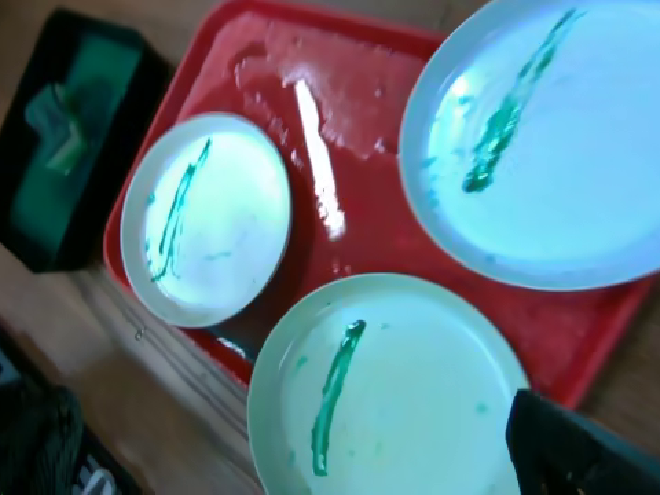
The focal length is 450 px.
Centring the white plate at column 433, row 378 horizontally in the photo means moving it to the left.
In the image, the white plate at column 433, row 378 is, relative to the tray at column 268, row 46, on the right.
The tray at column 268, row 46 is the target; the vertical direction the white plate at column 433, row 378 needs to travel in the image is up.
